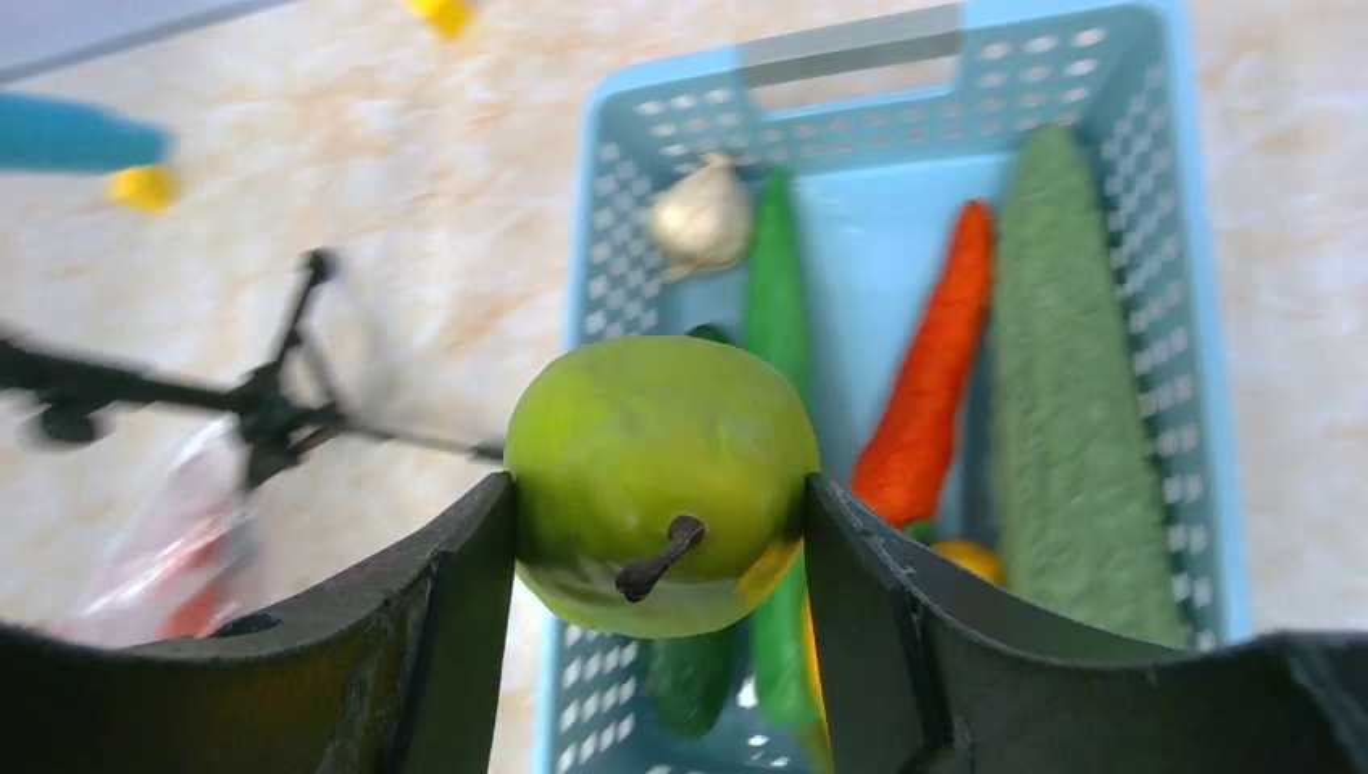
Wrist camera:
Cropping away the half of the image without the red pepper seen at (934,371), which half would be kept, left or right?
right
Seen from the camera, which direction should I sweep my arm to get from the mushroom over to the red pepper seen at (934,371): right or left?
right
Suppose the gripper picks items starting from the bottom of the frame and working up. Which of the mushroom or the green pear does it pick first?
the green pear
